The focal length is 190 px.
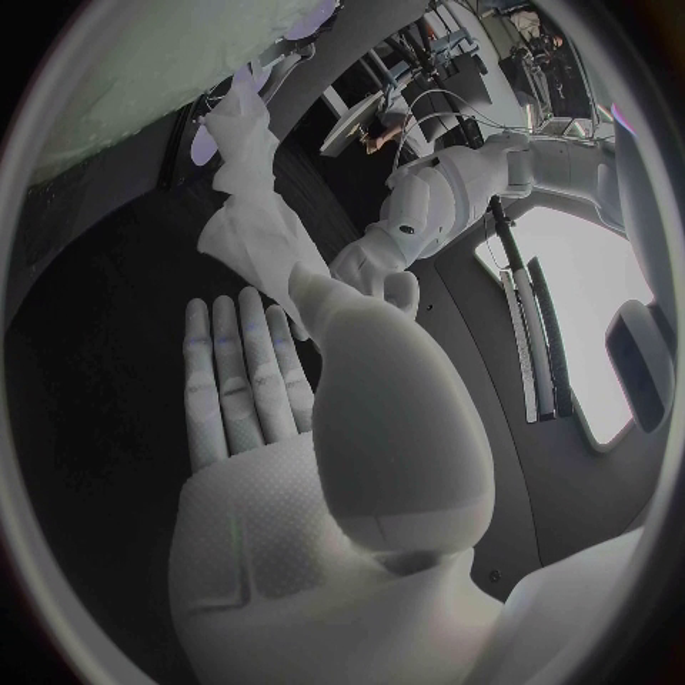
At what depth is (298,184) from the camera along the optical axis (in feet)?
4.589

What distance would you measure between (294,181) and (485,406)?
2.062 meters

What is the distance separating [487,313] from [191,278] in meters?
2.062

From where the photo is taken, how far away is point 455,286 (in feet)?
6.149

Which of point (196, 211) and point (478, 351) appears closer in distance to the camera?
point (196, 211)

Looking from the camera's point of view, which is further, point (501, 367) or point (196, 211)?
point (501, 367)

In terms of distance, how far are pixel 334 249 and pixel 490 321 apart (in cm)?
147.9

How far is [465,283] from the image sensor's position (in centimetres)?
177.5

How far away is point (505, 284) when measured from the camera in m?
0.445

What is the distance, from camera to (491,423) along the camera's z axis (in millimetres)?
1068

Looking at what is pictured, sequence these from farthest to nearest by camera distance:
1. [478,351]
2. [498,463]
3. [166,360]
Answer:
[478,351] → [498,463] → [166,360]

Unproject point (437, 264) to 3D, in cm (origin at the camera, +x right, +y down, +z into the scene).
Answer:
(133.5, -82.1, 226.9)

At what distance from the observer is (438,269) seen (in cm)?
222.3

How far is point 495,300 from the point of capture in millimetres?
1404

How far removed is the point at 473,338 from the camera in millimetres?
1477

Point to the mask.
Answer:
(254, 207)

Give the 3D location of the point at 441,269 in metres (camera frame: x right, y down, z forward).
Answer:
(1.338, -0.746, 2.173)

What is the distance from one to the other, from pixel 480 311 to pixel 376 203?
1.776 metres
